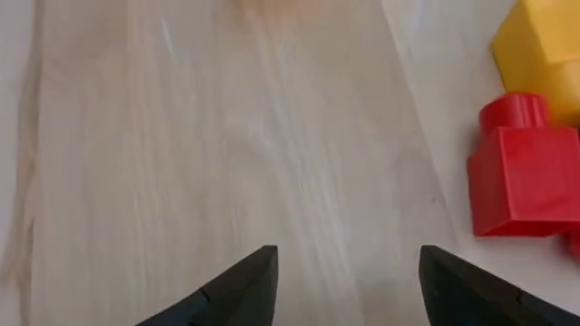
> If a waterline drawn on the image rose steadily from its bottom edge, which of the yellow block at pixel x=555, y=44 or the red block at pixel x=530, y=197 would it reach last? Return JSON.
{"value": "the yellow block"}
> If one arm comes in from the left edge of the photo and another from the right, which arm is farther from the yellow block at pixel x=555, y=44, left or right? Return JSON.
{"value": "left"}
